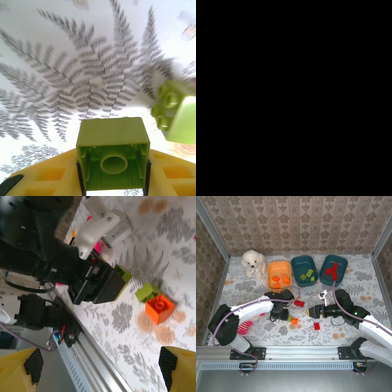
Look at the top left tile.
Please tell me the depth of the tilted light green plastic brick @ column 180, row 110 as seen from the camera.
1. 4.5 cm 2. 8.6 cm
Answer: 2. 8.6 cm
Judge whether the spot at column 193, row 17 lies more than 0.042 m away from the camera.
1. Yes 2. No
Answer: 1. Yes
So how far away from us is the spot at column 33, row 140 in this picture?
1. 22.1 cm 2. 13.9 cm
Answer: 2. 13.9 cm
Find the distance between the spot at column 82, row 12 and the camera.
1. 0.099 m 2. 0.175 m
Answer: 1. 0.099 m
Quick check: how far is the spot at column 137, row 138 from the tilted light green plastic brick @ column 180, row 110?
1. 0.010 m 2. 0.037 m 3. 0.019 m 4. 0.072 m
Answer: 2. 0.037 m
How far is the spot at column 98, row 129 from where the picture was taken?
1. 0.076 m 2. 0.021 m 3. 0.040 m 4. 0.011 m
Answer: 1. 0.076 m
